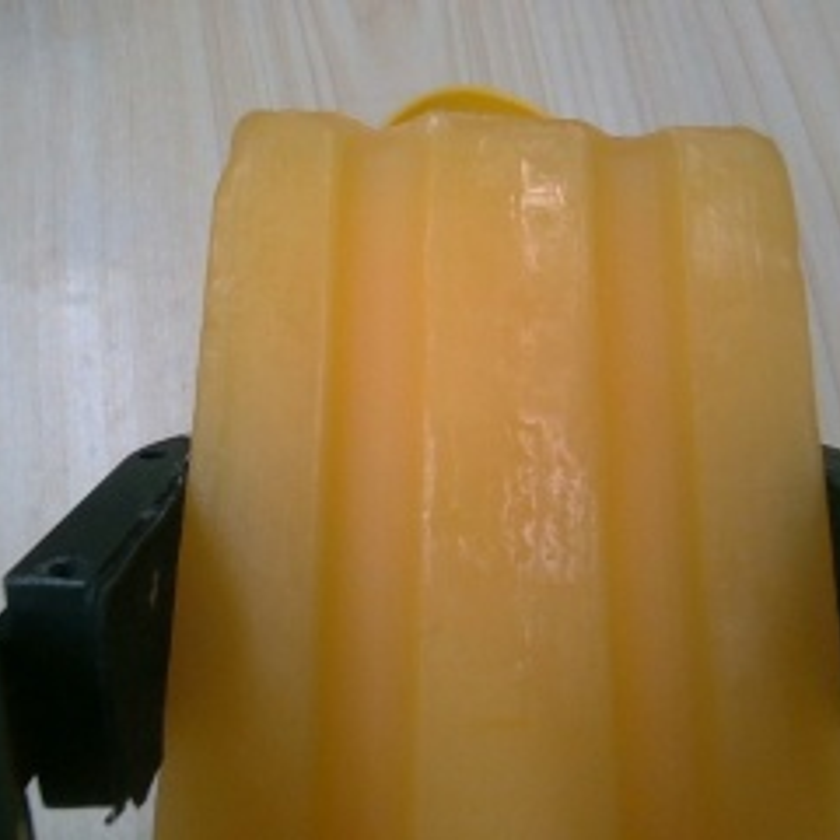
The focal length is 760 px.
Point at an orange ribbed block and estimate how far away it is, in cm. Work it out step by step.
Pixel: (505, 624)
Opposite edges: (194, 476), (820, 476)
Span in the image = 820 − 194 = 626 px
Actual span ≈ 6.7 cm
Depth = focal length × actual span ÷ span in the image = 760 × 6.7 ÷ 626 = 8.1 cm
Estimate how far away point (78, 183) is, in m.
0.229
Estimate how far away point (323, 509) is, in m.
0.079
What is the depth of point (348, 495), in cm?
7.9
